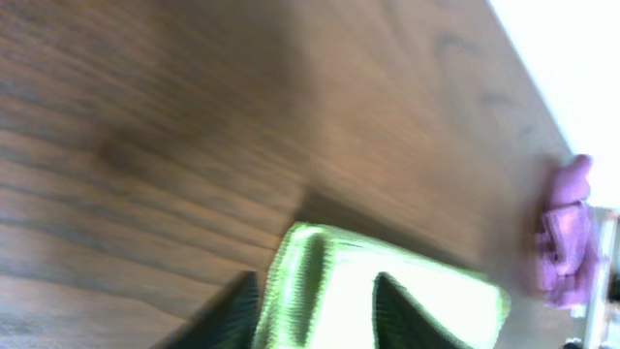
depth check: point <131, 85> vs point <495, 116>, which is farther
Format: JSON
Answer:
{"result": "point <495, 116>"}
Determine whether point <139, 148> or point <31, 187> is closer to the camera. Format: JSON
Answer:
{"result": "point <31, 187>"}
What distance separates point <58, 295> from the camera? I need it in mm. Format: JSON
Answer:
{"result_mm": 119}
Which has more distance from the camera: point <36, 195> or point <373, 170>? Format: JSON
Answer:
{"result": "point <373, 170>"}
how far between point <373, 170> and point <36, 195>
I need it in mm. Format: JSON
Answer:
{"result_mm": 187}
